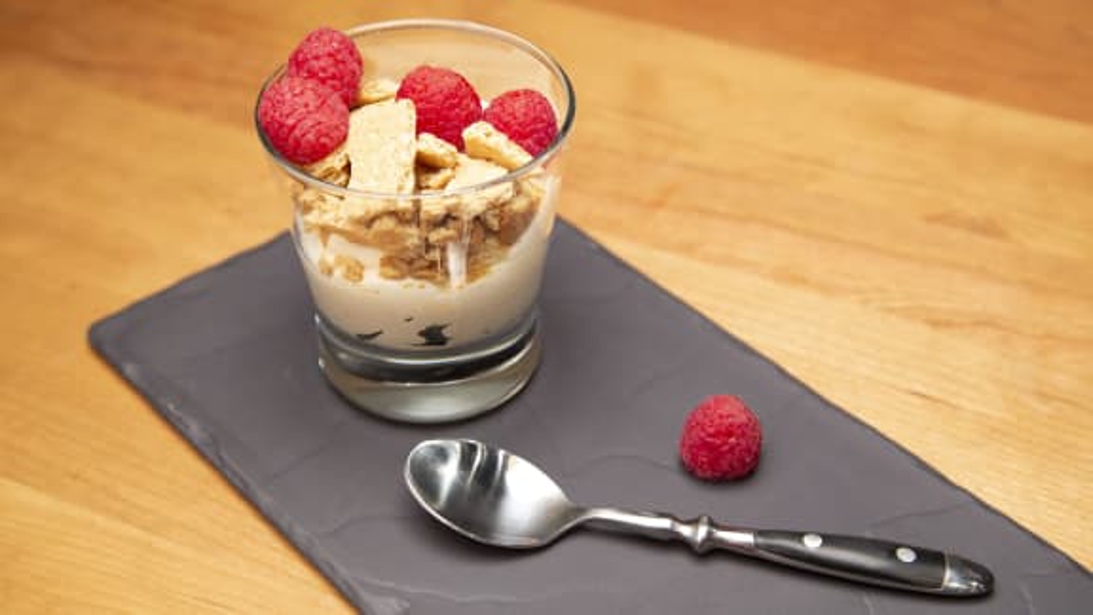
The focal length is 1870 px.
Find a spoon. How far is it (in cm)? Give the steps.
Position in the image: (547, 515)
Edges: (405, 475), (991, 583)
Size in pixels = √((991 − 405)² + (583 − 475)²) = 596 px
Real size ≈ 15.8 cm
Depth = focal length × real size / size in pixels = 1870 × 15.8 / 596 = 49.6 cm
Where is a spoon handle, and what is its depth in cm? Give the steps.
Position in the image: (813, 551)
Edges: (585, 517), (991, 581)
Size in pixels = √((991 − 585)² + (581 − 517)²) = 411 px
Real size ≈ 10.5 cm
Depth = focal length × real size / size in pixels = 1870 × 10.5 / 411 = 47.8 cm
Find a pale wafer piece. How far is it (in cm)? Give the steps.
Position in the image: (380, 156)
Edges: (370, 217), (389, 101)
Size in pixels = √((389 − 370)² + (217 − 101)²) = 118 px
Real size ≈ 3.1 cm
Depth = focal length × real size / size in pixels = 1870 × 3.1 / 118 = 49.1 cm
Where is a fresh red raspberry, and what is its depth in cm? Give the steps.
Position in the image: (302, 118)
Edges: (262, 95), (344, 141)
Size in pixels = √((344 − 262)² + (141 − 95)²) = 94 px
Real size ≈ 2.5 cm
Depth = focal length × real size / size in pixels = 1870 × 2.5 / 94 = 49.7 cm
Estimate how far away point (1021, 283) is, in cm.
59.0
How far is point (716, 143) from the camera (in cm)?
65.6
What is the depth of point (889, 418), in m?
0.540
